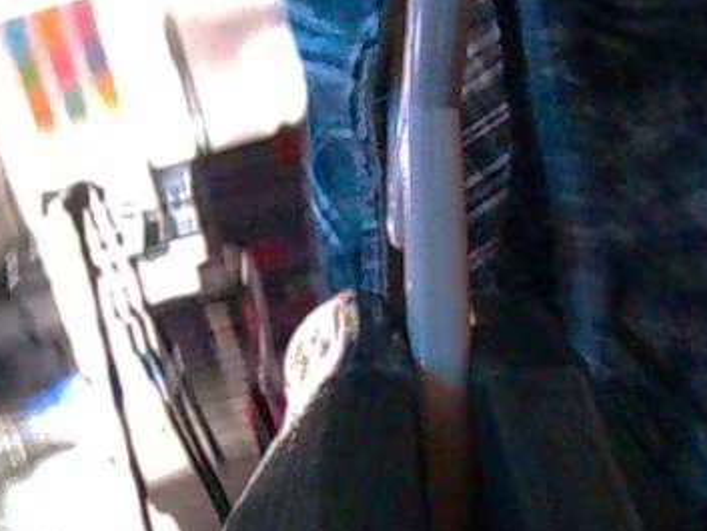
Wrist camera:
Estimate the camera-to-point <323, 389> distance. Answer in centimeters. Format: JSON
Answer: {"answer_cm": 7}
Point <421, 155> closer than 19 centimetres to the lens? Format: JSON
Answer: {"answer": true}
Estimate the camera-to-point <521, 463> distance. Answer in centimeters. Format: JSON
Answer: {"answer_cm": 6}
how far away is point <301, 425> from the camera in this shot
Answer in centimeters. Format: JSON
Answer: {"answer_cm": 7}
